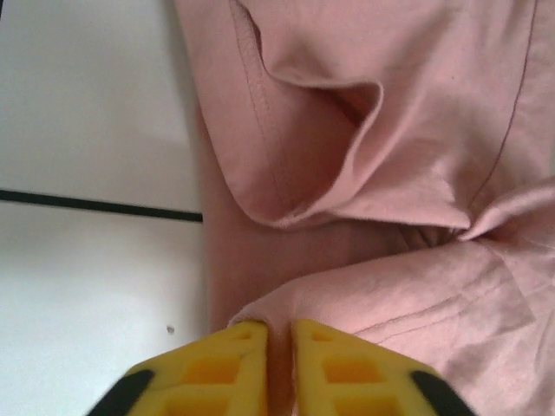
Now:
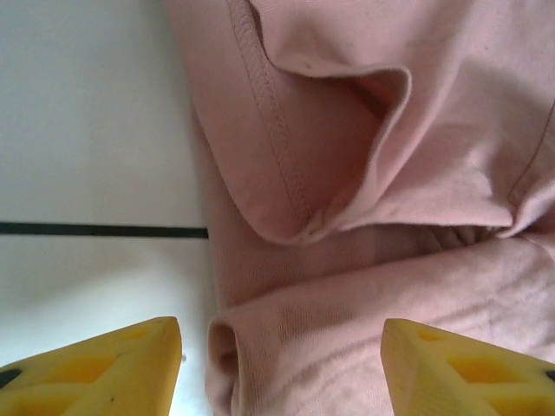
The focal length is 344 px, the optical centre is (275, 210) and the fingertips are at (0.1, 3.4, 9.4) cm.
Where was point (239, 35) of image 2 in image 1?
[242, 47]
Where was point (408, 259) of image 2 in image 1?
[380, 258]
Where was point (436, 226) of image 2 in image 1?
[404, 224]
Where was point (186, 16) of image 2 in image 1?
[198, 28]
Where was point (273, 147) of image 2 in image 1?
[265, 144]
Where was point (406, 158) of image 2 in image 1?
[379, 162]
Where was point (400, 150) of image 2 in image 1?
[374, 154]
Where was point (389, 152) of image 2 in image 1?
[364, 155]
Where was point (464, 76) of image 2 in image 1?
[432, 99]
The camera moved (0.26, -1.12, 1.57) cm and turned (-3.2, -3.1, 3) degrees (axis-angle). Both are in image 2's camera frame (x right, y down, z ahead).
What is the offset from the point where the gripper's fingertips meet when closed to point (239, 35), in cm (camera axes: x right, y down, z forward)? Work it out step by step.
Match in image 1: (242, 47)
Lens distortion: small
Without the rotation = (242, 47) rotated by (3.2, 3.1, -3) degrees = (251, 25)
Shift in x = 251 - 239 = 12 px
Pixels from centre = 251 - 275 = -24 px
Depth = (focal length * move right - pixels from centre * move ahead) / shift = (344 * 0.26 - (-24) * 1.57) / 12 = (89.44 - (-37.68)) / 12 = 127.12 / 12 = 10.6 cm
Right of the camera = (x - centre x) * depth / focal length = (239 - 275) * 10.6 / 344 = -1.1 cm
Down from the camera = (y - centre y) * depth / focal length = (35 - 210) * 10.6 / 344 = -5.4 cm
From the fingertips = (right, down, depth) - fingertips = (-1.1, -5.4, 10.6) - (0.1, 3.4, 9.4) = (-1.2, -8.8, 1.2) cm
Between the fingers? no
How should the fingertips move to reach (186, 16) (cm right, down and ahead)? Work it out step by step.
Match in image 1: (198, 28)
Lens distortion: small
Without the rotation = (198, 28) rotated by (3.2, 3.1, -3) degrees = (205, 9)
Shift in x = 205 - 186 = 19 px
Pixels from centre = 205 - 275 = -70 px
Depth = (focal length * move right - pixels from centre * move ahead) / shift = (344 * 0.26 - (-70) * 1.57) / 19 = (89.44 - (-109.9)) / 19 = 199.34 / 19 = 10.5 cm
Right of the camera = (x - centre x) * depth / focal length = (186 - 275) * 10.5 / 344 = -2.7 cm
Down from the camera = (y - centre y) * depth / focal length = (16 - 210) * 10.5 / 344 = -5.9 cm
From the fingertips = (right, down, depth) - fingertips = (-2.7, -5.9, 10.5) - (0.1, 3.4, 9.4) = (-2.8, -9.3, 1.1) cm
Between the fingers? no
